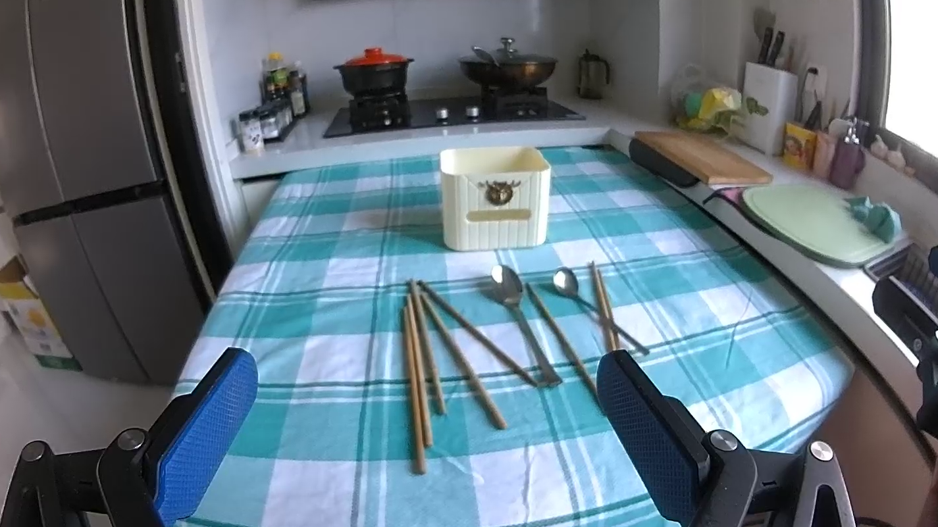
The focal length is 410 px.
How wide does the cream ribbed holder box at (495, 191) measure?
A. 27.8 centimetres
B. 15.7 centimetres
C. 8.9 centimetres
B
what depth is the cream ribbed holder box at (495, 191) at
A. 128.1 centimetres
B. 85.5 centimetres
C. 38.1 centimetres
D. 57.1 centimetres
D
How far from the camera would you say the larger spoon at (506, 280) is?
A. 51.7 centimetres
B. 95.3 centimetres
A
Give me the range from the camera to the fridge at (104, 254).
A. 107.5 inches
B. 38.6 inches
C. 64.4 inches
B
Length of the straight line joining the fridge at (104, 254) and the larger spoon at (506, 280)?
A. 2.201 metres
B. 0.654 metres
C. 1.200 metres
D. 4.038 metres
C
